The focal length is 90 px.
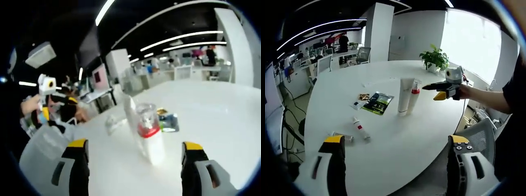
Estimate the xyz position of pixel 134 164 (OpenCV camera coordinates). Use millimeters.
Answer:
(-4, 175, 201)

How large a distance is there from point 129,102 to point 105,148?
23.9cm

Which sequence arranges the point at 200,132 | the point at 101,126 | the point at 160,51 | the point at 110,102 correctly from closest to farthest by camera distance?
the point at 200,132
the point at 101,126
the point at 110,102
the point at 160,51

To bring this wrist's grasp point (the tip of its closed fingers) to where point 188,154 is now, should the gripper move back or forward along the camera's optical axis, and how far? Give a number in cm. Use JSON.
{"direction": "back", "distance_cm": 6.6}

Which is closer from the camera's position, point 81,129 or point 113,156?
point 113,156

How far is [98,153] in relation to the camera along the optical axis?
265 millimetres

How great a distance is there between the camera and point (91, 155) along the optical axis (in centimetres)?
25.5

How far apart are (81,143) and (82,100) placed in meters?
0.843

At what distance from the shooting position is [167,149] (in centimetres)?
21.7

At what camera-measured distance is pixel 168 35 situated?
3.306 m

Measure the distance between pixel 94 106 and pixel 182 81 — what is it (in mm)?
1763

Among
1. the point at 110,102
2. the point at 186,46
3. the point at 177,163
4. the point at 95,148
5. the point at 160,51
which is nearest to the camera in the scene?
the point at 177,163

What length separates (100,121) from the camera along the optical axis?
516mm

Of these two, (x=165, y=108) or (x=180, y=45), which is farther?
(x=180, y=45)

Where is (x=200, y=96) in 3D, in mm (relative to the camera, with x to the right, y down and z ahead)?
(417, -40, 444)

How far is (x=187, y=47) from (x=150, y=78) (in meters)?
3.635

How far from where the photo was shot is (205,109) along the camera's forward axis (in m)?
0.313

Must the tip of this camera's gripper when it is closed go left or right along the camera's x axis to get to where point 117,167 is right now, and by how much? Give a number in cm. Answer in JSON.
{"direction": "left", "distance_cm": 6.4}

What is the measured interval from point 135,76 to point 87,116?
266.8cm

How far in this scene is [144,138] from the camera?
0.146 metres

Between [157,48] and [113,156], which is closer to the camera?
[113,156]

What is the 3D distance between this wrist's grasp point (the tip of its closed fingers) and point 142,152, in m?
0.130

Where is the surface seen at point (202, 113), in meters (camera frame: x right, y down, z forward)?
(0.295, 0.050, 0.297)

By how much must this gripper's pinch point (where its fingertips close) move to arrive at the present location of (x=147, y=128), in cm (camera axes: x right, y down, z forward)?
(0.8, -1.0, 1.5)

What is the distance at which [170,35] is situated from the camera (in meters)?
3.345

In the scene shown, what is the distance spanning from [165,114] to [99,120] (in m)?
0.411

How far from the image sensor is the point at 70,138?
1.721ft
